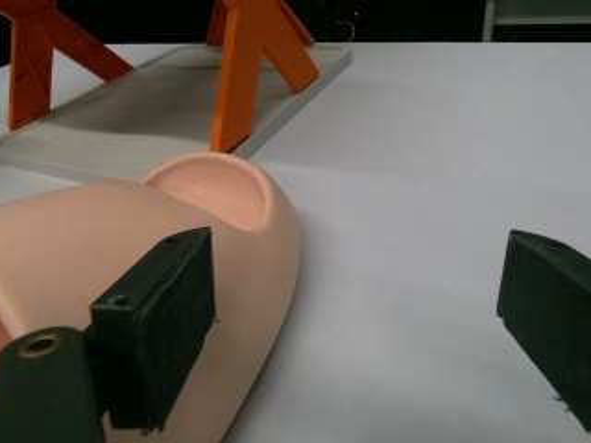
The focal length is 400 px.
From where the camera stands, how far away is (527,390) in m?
0.129

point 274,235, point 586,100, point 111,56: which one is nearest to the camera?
point 274,235

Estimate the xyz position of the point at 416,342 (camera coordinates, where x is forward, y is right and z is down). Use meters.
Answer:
(0.151, 0.046, 0.046)

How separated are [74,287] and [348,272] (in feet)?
0.371

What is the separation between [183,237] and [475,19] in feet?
7.485

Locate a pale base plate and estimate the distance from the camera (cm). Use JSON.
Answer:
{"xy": [156, 111], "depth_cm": 35.3}

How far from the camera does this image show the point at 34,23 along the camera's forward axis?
360 millimetres

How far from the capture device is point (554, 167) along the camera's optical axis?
0.215m

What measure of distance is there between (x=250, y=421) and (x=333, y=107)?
24.7 centimetres

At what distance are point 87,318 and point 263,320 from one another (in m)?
0.059

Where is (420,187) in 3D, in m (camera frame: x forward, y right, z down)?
(0.224, 0.071, -0.019)

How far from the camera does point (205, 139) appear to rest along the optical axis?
0.293 meters

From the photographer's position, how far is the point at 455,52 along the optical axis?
1.221 ft

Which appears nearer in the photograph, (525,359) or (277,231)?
(525,359)

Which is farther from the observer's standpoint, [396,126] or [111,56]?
[111,56]

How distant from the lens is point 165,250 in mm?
86

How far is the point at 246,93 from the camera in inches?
10.42

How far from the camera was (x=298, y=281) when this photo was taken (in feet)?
0.611
